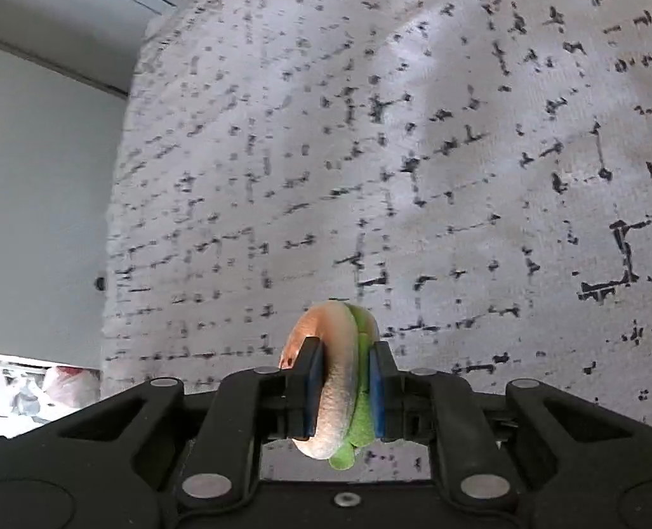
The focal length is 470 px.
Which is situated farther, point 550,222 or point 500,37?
point 500,37

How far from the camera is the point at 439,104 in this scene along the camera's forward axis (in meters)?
0.231

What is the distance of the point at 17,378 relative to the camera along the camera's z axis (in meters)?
1.368

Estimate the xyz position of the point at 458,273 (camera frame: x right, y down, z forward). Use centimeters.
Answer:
(5.9, 0.4, 20.6)

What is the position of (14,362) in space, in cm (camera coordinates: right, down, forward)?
(-101.9, 33.4, 128.6)

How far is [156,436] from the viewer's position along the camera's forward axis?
0.074 metres

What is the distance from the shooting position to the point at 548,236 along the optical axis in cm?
17.4

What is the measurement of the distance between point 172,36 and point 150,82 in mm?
58

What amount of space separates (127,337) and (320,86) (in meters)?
0.291

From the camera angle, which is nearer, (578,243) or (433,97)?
(578,243)

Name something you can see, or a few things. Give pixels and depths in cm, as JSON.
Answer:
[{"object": "bedspread", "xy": [525, 136], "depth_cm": 19.2}, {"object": "small soft toy burger", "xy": [341, 377], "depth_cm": 12.9}]

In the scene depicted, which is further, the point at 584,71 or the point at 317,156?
the point at 317,156

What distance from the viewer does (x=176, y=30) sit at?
468 mm

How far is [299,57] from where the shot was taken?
315mm

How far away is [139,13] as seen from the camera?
1.092 metres

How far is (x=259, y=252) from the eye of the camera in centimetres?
31.5

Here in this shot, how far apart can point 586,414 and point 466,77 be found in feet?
0.638
